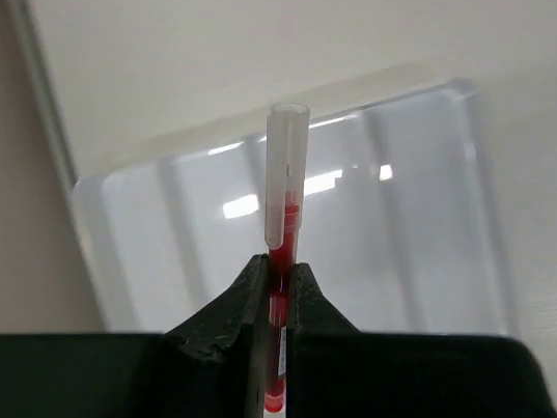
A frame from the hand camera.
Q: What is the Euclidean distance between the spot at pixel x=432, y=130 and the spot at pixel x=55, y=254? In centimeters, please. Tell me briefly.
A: The estimated distance from the spot at pixel x=55, y=254 to the spot at pixel x=432, y=130 is 38.5cm.
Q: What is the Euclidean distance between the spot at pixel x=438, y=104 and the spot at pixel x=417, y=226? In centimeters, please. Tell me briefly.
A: The estimated distance from the spot at pixel x=417, y=226 to the spot at pixel x=438, y=104 is 10.3cm.
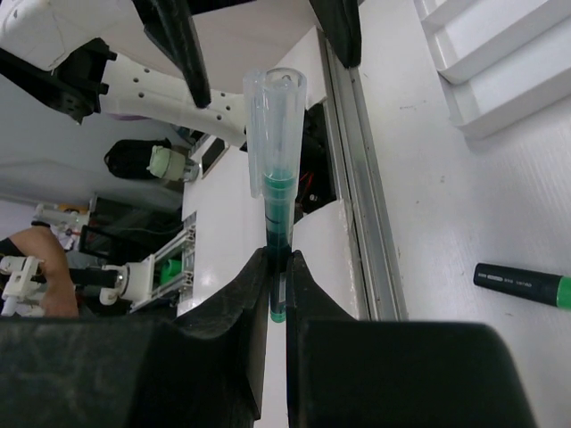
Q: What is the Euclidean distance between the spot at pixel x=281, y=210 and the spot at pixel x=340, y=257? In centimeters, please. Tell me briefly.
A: The estimated distance from the spot at pixel x=340, y=257 to the spot at pixel x=281, y=210 is 40.0cm.
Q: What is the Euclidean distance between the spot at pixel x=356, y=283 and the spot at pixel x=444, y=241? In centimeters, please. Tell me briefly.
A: The estimated distance from the spot at pixel x=444, y=241 to the spot at pixel x=356, y=283 is 13.3cm.
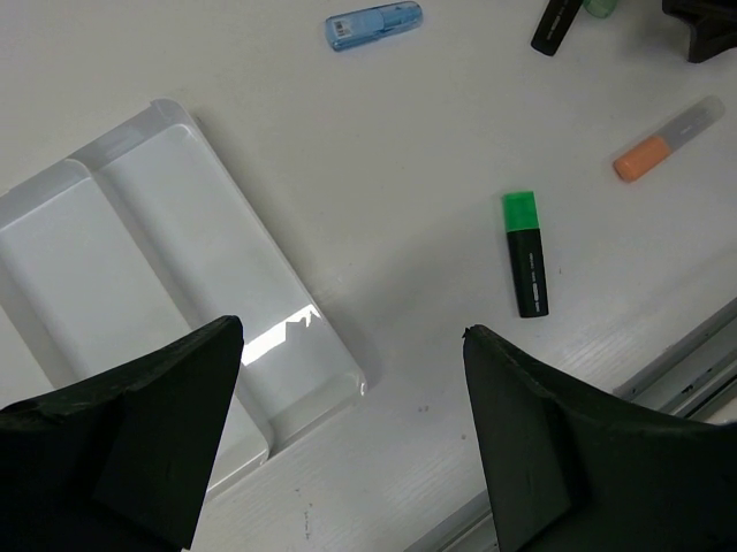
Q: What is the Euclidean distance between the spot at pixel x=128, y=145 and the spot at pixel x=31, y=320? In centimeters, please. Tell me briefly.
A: The estimated distance from the spot at pixel x=31, y=320 to the spot at pixel x=128, y=145 is 15.3cm.
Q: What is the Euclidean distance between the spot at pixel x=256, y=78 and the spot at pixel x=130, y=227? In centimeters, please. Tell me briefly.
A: The estimated distance from the spot at pixel x=130, y=227 to the spot at pixel x=256, y=78 is 15.9cm.
